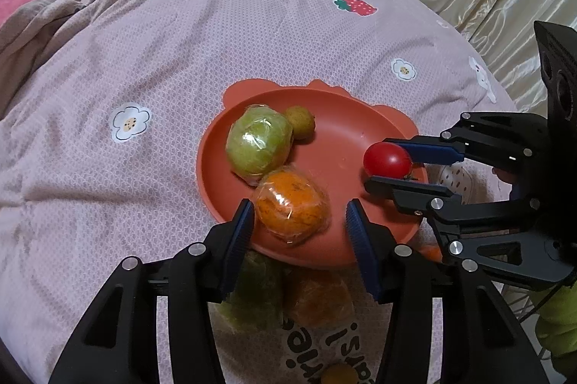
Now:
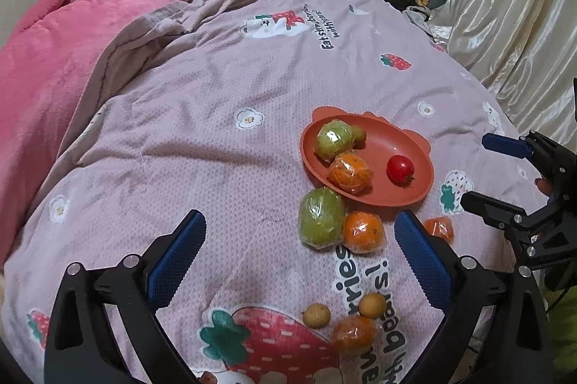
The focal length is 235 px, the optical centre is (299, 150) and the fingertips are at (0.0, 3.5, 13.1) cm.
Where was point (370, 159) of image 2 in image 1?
[323, 162]
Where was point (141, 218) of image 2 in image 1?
[38, 294]
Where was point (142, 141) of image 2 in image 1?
[20, 183]
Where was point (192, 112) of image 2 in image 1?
[63, 127]
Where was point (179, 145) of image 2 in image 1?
[45, 189]
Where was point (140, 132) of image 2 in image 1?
[17, 170]
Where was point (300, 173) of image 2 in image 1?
[204, 210]
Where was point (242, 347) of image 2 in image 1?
out of view
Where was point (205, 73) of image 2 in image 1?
[82, 61]
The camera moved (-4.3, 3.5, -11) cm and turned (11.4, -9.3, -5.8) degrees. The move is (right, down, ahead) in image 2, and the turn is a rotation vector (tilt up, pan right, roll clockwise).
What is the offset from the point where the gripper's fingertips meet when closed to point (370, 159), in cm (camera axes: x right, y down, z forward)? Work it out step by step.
Same point in image 1: (323, 162)
Lens distortion: small
Without the rotation = (323, 162) rotated by (-11.4, 9.3, 5.8) degrees = (360, 216)
Shift in y = 216 - 159 = 57 px
Pixels from centre = 216 - 150 = 66 px
Depth = (focal length * move down - pixels from centre * move ahead) / shift = (235 * 3.5 - 66 * (-11)) / 57 = (822.5 - (-726)) / 57 = 1548.5 / 57 = 27.2 cm
Right of the camera: about 8.5 cm
Down from the camera: about 1.2 cm
From the fingertips = (right, down, depth) - fingertips = (8.5, 1.2, 27.2) - (0.0, 3.5, 13.1) = (8.5, -2.3, 14.1) cm
Between the fingers? no
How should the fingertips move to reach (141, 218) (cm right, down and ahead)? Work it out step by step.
Same point in image 1: (38, 294)
Lens distortion: too large to triangulate
Depth by eye: about 18.0 cm
Right of the camera: about -15.0 cm
Down from the camera: about 6.5 cm
From the fingertips = (right, down, depth) - fingertips = (-15.0, 6.5, 18.0) - (0.0, 3.5, 13.1) = (-15.0, 3.0, 4.9) cm
Between the fingers? no
